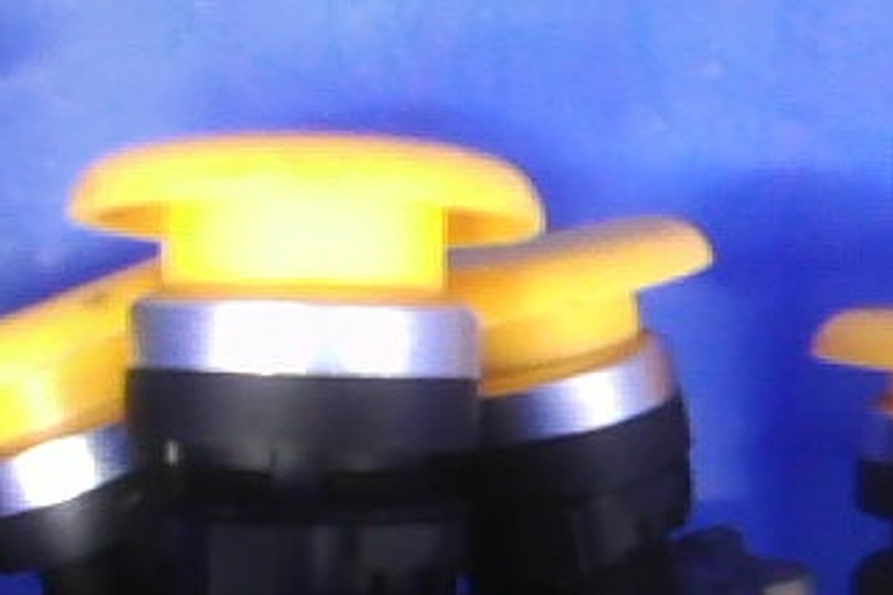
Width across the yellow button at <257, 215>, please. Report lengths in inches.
About 0.5 inches
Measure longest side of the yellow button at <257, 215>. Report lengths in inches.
About 1.5 inches
